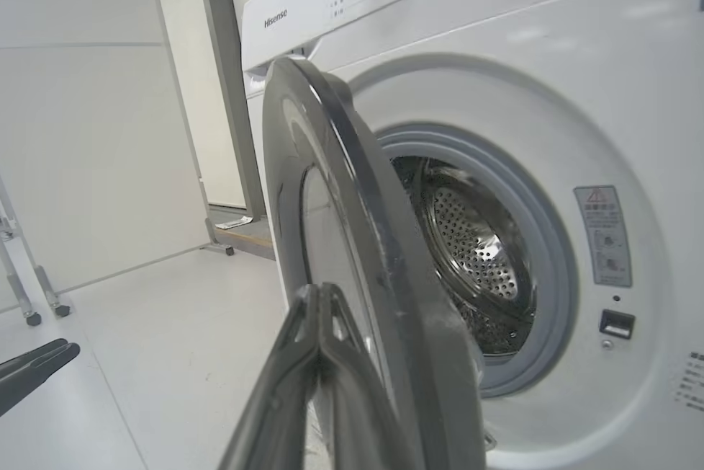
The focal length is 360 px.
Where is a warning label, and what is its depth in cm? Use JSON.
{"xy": [599, 205], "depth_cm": 28.5}
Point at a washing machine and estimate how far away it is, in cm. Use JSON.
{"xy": [519, 134], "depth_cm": 31.6}
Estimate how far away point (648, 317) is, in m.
0.28
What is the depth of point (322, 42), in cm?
41.8
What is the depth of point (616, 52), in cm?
23.4
